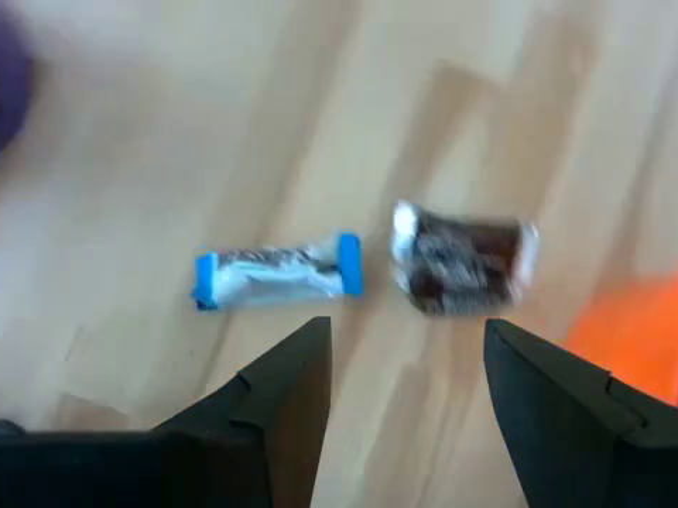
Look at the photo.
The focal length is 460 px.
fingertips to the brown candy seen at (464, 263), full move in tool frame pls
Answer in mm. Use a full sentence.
Using the gripper's own axes, the move from the fingertips to the brown candy seen at (464, 263) is 40 mm right, 30 mm down and 132 mm forward.
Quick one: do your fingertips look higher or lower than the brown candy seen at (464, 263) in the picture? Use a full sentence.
In the picture, the fingertips appear lower than the brown candy seen at (464, 263).
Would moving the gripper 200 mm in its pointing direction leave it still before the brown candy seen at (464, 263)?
No
